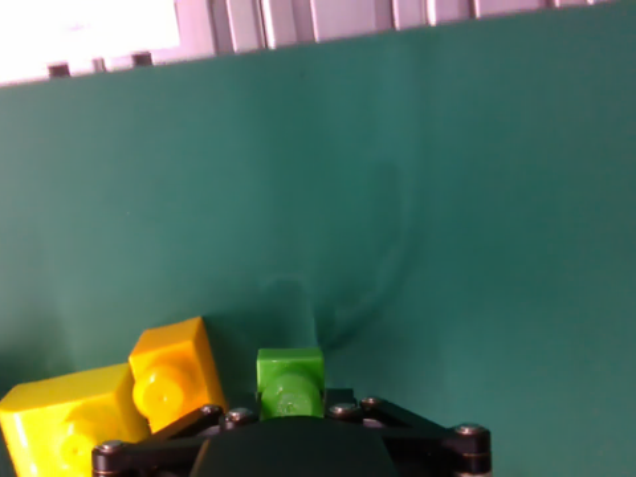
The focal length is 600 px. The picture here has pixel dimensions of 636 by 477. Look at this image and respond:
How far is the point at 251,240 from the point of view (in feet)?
1.02

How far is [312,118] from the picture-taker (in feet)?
0.99

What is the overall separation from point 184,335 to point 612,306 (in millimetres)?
232

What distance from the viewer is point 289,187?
30.7 cm

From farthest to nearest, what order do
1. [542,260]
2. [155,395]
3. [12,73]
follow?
[542,260], [12,73], [155,395]

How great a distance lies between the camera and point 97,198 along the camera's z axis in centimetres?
30.0

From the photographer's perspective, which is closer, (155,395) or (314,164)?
(155,395)

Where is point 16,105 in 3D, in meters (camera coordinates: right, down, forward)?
(-0.146, -0.065, 0.288)

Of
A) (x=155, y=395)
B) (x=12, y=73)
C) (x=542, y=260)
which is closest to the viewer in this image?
(x=155, y=395)

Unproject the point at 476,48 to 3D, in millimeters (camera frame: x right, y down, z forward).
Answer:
(78, -94, 301)

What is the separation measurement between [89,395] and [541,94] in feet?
0.88

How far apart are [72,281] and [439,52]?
0.721 ft

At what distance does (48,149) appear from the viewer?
293 millimetres

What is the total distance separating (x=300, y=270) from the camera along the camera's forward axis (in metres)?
0.32

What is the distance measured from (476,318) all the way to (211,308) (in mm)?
144

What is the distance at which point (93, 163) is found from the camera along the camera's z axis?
297mm

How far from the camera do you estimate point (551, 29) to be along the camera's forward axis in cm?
30.3

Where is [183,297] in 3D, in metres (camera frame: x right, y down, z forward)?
(-0.071, 0.031, 0.314)

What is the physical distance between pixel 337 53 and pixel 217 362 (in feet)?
0.57

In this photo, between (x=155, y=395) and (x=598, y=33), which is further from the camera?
(x=598, y=33)

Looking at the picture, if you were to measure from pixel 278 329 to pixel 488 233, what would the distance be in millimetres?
123

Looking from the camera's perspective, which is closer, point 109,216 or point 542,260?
point 109,216

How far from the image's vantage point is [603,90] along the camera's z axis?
1.020 ft
